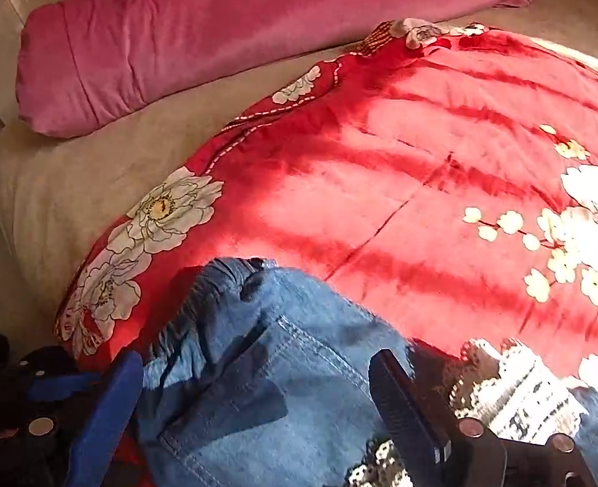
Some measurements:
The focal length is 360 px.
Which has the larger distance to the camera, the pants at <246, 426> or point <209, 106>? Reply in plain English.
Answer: Of the pants at <246, 426> and point <209, 106>, the one with the larger depth is point <209, 106>.
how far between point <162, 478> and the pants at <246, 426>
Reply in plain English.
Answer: Measured in 3D, the distance from point <162, 478> to the pants at <246, 426> is 5.8 centimeters.
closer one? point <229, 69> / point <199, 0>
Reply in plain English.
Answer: Of point <229, 69> and point <199, 0>, the camera is closer to point <199, 0>.
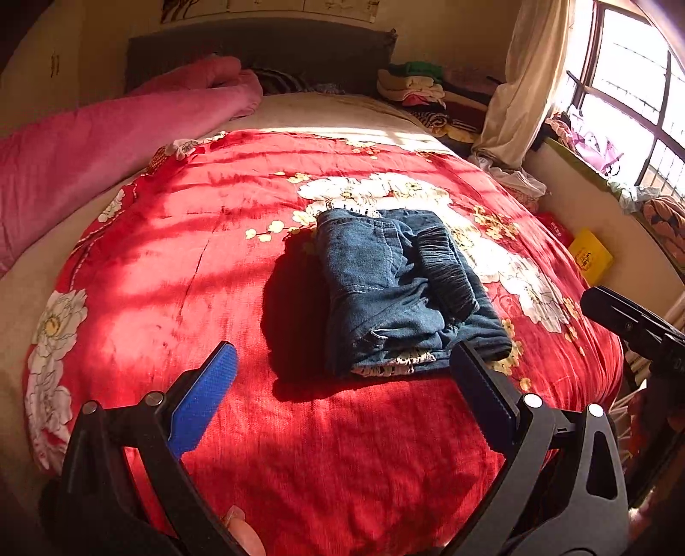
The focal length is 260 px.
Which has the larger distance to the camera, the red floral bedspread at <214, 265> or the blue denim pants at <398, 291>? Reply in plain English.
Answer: Of the red floral bedspread at <214, 265> and the blue denim pants at <398, 291>, the one with the larger depth is the red floral bedspread.
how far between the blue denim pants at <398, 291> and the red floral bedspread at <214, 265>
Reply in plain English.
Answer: Measured in 3D, the distance from the blue denim pants at <398, 291> to the red floral bedspread at <214, 265> is 19.2 centimeters.
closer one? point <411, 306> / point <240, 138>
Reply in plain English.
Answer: Of point <411, 306> and point <240, 138>, the camera is closer to point <411, 306>.
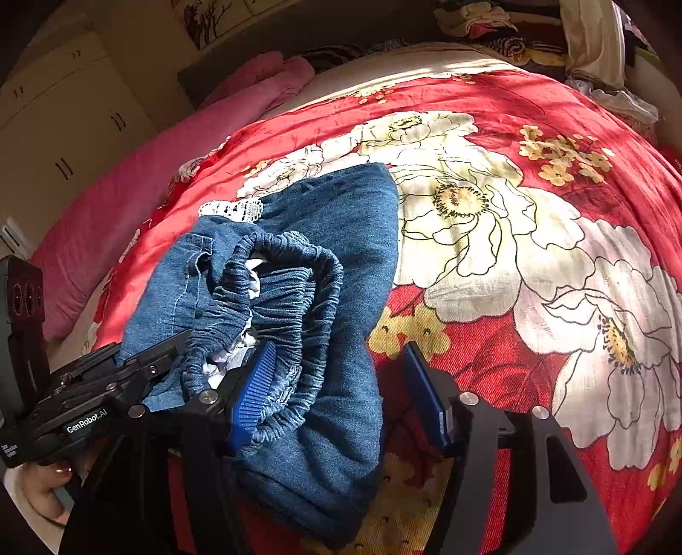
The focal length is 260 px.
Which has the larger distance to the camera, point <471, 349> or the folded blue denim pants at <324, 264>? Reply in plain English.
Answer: Of point <471, 349> and the folded blue denim pants at <324, 264>, the one with the larger depth is the folded blue denim pants at <324, 264>.
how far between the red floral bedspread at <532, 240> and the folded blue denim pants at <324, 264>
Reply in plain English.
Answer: Measured in 3D, the distance from the red floral bedspread at <532, 240> to the folded blue denim pants at <324, 264> is 12.2 centimeters.
